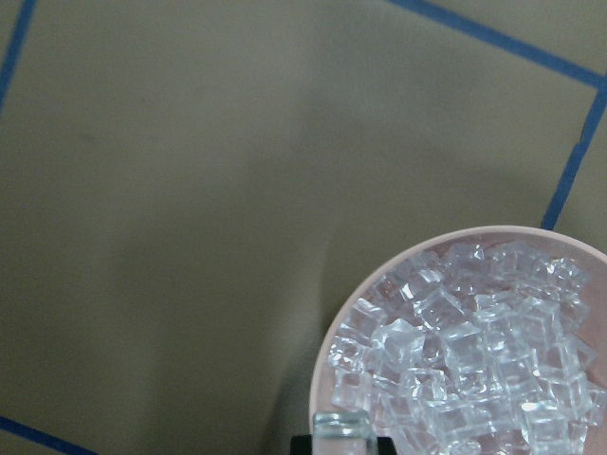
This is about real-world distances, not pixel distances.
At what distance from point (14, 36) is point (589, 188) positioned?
1.414 ft

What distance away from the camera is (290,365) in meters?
0.330

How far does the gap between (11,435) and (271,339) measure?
0.701 ft

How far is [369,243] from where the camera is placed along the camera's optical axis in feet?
1.062

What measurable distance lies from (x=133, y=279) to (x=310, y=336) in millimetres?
139

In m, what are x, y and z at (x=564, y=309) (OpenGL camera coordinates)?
(0.160, -0.051, -0.269)

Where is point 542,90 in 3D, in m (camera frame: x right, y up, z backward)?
(0.171, 0.098, -0.315)

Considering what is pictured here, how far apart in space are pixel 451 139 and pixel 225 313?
0.689ft

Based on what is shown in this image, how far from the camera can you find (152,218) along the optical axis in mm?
323

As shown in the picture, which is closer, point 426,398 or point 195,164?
point 426,398

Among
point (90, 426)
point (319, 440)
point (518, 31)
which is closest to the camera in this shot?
point (319, 440)

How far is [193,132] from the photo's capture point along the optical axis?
318 millimetres

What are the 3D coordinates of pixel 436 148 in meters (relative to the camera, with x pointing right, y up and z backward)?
(0.096, 0.056, -0.318)

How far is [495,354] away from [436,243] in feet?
0.306

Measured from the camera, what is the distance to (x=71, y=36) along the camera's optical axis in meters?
0.313

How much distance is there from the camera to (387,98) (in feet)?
1.036

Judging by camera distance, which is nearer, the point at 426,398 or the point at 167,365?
the point at 426,398

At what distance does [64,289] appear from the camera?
1.075 feet

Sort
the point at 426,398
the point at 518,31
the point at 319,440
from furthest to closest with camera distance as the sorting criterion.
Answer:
the point at 518,31
the point at 426,398
the point at 319,440

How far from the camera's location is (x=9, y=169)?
1.053ft

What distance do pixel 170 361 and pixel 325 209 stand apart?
164 mm

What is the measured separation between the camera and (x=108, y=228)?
0.324m

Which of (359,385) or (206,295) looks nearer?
(359,385)
